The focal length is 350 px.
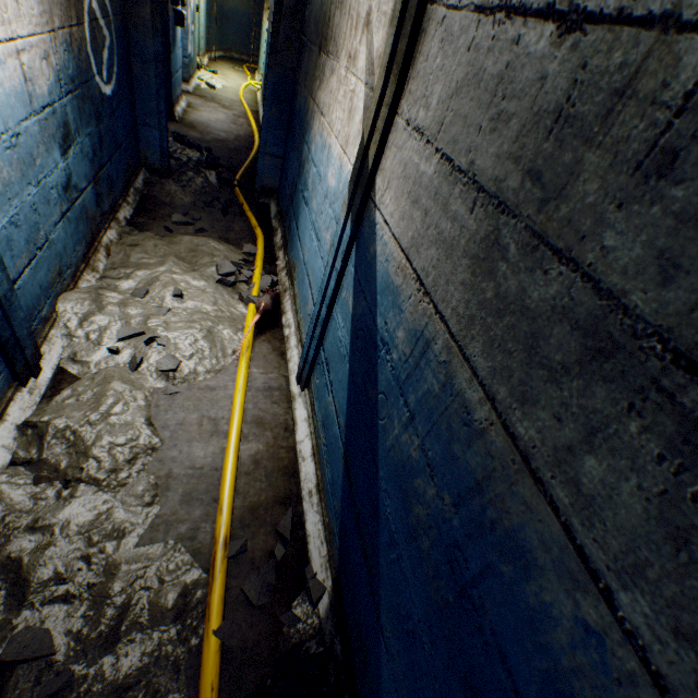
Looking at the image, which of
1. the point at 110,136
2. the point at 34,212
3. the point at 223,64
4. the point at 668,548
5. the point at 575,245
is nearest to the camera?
the point at 668,548

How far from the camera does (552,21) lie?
71 cm

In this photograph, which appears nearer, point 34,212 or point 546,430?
point 546,430

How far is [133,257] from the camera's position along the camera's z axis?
10.6 ft

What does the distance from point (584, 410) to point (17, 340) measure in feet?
8.43

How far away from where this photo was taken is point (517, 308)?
77 cm

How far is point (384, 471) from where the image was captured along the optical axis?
4.36 ft

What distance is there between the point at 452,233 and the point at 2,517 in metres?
2.26

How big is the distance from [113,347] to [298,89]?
10.9 ft

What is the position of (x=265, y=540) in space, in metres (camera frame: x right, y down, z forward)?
(-0.46, 1.06, 1.93)

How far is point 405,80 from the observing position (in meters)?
1.35

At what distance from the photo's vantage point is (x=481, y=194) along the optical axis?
907 mm

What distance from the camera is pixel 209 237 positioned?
394 centimetres

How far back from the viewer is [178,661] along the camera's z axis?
1491mm

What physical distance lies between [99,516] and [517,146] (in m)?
2.27

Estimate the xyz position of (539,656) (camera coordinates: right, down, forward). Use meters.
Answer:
(0.37, 0.59, 0.67)

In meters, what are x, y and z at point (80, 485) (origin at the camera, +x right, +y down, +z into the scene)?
(-1.40, 0.71, 1.82)

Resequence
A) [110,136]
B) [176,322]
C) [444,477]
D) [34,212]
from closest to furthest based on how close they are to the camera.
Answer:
[444,477]
[34,212]
[176,322]
[110,136]

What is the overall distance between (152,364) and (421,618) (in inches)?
88.1

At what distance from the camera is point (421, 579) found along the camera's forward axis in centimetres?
106

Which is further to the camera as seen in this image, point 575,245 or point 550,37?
point 550,37

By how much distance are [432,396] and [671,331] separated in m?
0.62

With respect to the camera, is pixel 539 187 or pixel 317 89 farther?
pixel 317 89
